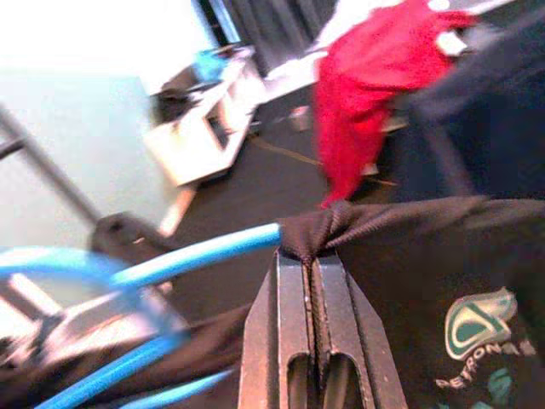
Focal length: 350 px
Between the spot at pixel [439, 52] and the spot at pixel [355, 375], the greater distance from the camera belongs to the spot at pixel [439, 52].
The segment joining the spot at pixel [370, 72] and the spot at pixel [439, 52] has a length of 219 millimetres.
Seen from the camera, the spot at pixel [380, 357] lies at a depth of 66 millimetres.
Of the spot at pixel [373, 311] and the spot at pixel [462, 377], the one with the larger depth is the spot at pixel [462, 377].
